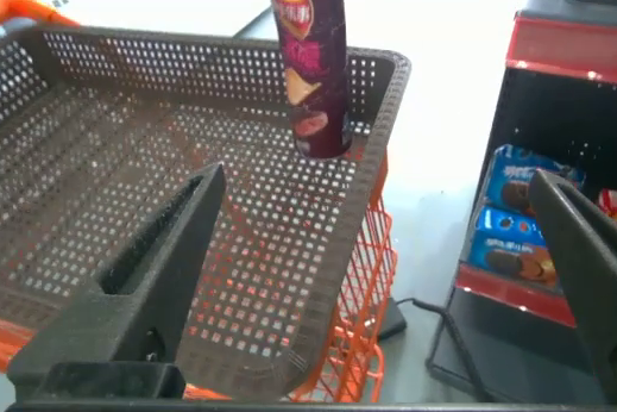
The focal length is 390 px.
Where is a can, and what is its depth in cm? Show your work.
Location: (314, 72)
Edges: (284, 72), (347, 66)
Span in pixels = √((347 − 284)² + (72 − 66)²) = 63 px
Actual span ≈ 5.6 cm
Depth = focal length × actual span ÷ span in pixels = 390 × 5.6 ÷ 63 = 34.7 cm
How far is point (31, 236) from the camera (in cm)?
39.0
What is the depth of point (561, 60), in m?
0.327
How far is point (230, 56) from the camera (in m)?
0.469
